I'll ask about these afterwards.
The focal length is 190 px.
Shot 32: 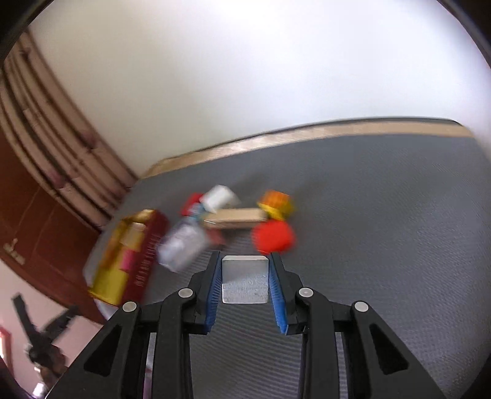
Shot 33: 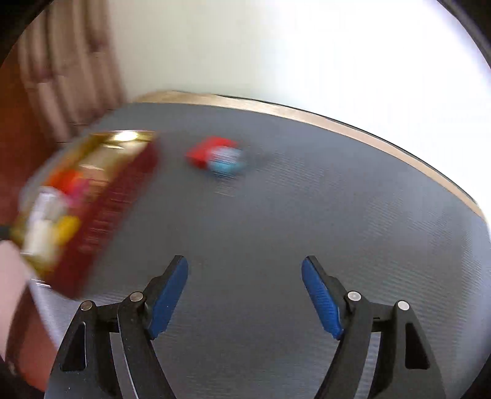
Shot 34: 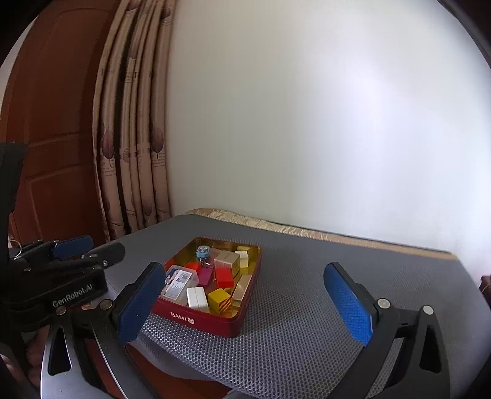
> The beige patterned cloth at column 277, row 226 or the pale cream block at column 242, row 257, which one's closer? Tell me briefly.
Should be the pale cream block.
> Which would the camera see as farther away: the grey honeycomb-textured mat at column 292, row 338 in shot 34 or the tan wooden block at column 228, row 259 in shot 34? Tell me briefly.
The tan wooden block, I'd say.
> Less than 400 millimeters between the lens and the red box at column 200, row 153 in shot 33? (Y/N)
Y
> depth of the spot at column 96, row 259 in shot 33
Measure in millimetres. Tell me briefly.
155 millimeters, roughly.
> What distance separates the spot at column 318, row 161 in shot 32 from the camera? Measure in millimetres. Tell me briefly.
Roughly 321 millimeters.
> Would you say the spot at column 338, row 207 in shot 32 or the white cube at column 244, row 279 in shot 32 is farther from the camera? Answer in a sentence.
That's the spot at column 338, row 207 in shot 32.
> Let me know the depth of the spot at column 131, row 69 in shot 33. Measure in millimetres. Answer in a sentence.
It's 514 millimeters away.
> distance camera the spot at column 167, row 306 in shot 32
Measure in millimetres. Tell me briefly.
Maybe 66 millimeters.
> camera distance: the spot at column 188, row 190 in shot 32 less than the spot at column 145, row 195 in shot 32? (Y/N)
Y
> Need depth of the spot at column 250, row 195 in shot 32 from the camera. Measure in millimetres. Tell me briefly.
About 355 millimeters.
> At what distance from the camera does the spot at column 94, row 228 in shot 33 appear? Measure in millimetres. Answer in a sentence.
It's roughly 151 millimeters from the lens.
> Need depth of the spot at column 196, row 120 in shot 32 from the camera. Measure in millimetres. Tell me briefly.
Maybe 555 millimeters.
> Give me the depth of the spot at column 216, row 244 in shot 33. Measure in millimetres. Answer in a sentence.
The spot at column 216, row 244 in shot 33 sits about 168 millimeters away.
